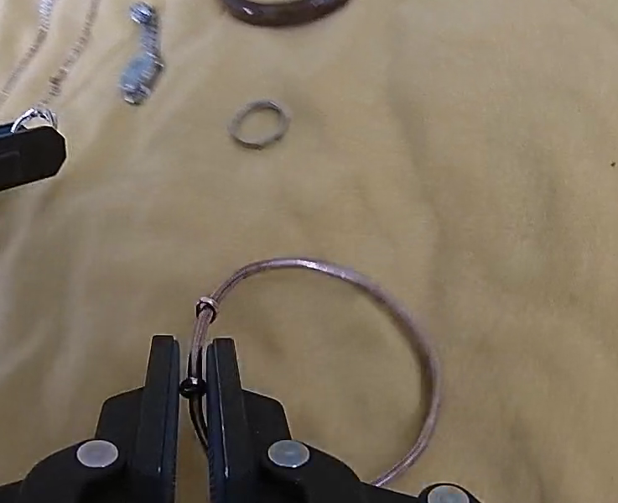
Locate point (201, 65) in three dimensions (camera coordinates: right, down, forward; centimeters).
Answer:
(-4.5, -8.1, 21.2)

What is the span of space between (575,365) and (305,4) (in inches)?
6.81

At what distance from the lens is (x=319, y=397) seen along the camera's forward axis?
0.437 ft

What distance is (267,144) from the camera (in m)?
0.180

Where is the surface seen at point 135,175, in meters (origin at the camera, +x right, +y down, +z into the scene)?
(-0.066, -0.029, 0.190)

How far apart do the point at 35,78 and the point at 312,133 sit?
0.180m

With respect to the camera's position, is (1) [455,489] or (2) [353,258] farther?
(2) [353,258]

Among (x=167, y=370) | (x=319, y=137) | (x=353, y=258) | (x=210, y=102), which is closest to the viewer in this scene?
(x=167, y=370)

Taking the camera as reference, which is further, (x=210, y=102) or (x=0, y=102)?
(x=0, y=102)

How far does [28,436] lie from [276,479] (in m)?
0.110

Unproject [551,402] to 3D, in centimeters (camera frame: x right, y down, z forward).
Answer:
(6.3, 3.8, 11.7)

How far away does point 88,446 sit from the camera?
0.248ft

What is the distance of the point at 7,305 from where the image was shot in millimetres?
173

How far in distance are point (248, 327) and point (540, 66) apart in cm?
13.2

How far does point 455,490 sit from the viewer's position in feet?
0.245

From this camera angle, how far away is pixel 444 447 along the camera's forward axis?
11.9 cm

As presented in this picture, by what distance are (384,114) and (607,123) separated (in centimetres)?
7.8

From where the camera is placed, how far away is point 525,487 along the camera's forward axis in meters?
0.109

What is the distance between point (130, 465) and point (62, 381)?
91mm

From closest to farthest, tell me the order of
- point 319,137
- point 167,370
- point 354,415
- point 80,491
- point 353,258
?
point 80,491, point 167,370, point 354,415, point 353,258, point 319,137

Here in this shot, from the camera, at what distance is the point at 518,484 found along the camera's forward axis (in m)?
0.110

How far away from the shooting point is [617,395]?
0.112 meters

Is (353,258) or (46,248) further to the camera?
(46,248)
